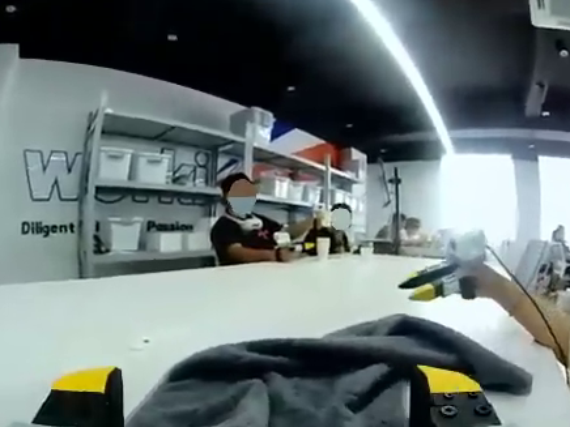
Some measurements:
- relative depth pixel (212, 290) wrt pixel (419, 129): -3.80 m
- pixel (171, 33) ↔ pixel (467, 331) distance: 2.72 m
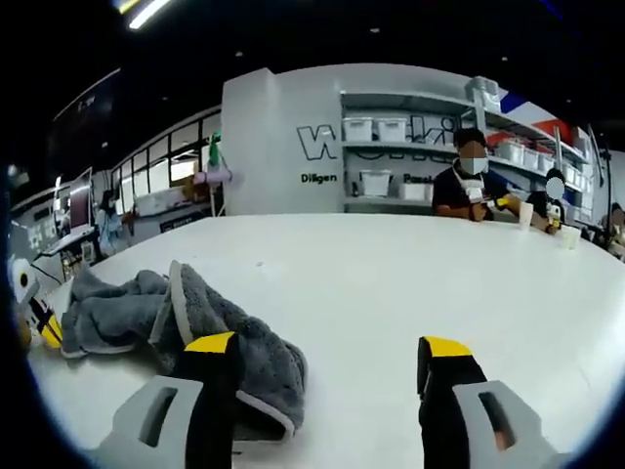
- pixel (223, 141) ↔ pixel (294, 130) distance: 1.05 m
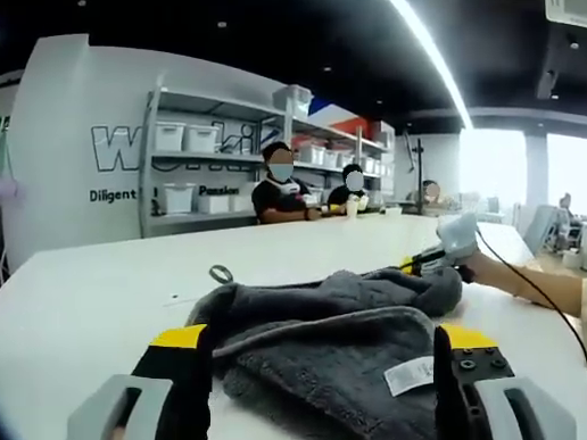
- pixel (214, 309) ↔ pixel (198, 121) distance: 2.79 m
